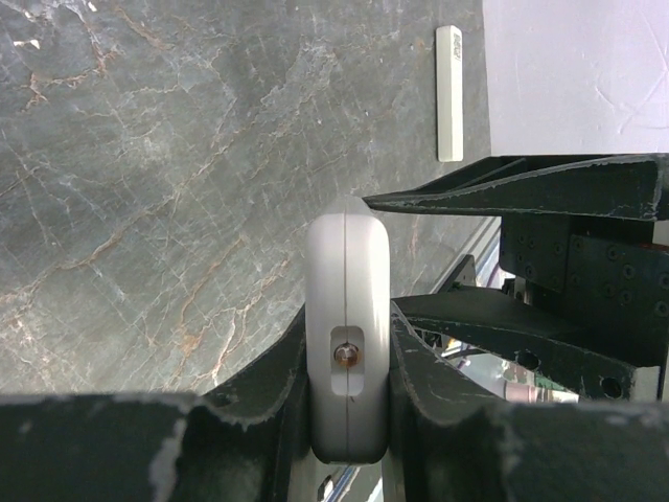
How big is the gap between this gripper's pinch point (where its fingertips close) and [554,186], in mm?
91

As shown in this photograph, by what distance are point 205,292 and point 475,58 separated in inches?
21.76

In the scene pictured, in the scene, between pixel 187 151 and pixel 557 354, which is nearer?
pixel 557 354

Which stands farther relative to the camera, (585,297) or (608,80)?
(608,80)

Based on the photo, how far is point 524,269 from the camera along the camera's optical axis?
0.220 metres

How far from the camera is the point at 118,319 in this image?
0.702 ft

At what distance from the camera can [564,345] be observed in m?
0.171

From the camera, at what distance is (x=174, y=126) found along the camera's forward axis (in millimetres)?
232

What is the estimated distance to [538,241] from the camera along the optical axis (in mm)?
209

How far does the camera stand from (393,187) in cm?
43.9

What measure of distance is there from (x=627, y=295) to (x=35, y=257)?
0.230 m

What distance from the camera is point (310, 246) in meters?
0.090

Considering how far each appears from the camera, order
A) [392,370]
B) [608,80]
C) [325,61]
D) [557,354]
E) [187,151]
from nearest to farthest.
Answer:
[392,370] → [557,354] → [187,151] → [325,61] → [608,80]

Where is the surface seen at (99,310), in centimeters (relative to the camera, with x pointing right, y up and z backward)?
(-10.5, -2.6, -20.6)

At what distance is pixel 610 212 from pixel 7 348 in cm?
22.8

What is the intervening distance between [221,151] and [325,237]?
0.189 meters

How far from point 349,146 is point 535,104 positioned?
46.6cm

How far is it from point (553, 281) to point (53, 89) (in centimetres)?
22.7

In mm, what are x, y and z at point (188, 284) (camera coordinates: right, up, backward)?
(-78, -18, -246)

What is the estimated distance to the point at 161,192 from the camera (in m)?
0.229

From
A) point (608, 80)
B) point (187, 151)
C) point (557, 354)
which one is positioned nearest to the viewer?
point (557, 354)

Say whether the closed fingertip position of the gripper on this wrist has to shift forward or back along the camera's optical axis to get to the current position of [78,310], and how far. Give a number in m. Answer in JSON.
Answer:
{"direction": "forward", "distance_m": 0.050}

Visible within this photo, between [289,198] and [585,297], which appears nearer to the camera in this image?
[585,297]

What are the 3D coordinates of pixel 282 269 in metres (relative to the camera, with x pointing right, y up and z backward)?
(-0.035, -0.012, -0.309)

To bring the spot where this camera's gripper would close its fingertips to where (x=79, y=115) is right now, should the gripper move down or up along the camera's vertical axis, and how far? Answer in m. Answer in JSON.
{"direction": "up", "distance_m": 0.076}

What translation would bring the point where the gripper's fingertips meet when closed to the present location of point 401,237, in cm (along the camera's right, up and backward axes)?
(6.4, 3.2, -31.4)

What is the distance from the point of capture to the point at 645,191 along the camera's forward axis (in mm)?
142
